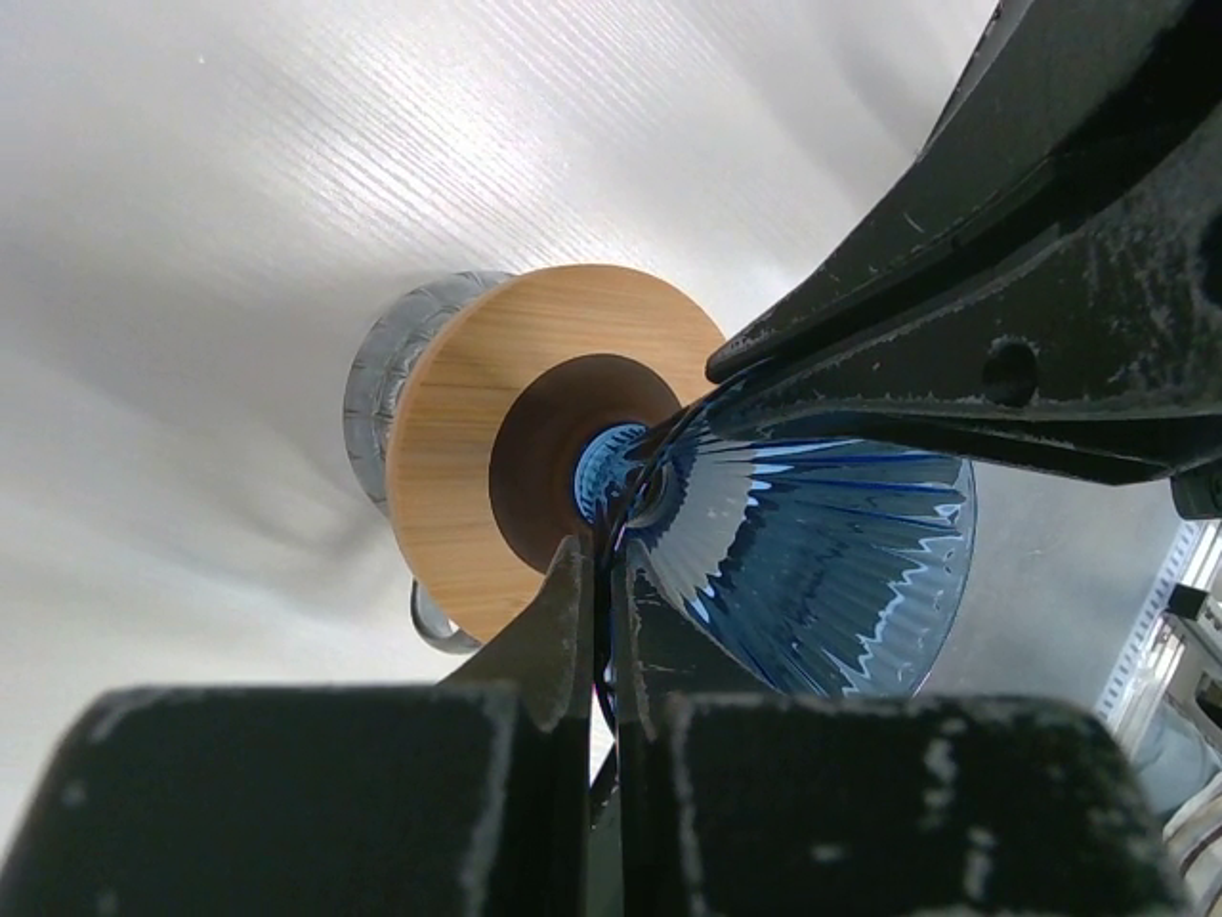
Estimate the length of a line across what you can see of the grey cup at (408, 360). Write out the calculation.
Real size: about 8.4 cm
Endpoints: (353, 467), (455, 273)
Size in the image = sqrt((455 - 353)^2 + (467 - 273)^2) = 219 px
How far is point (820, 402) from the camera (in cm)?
12.3
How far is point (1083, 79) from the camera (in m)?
0.071
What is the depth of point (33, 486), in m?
0.239
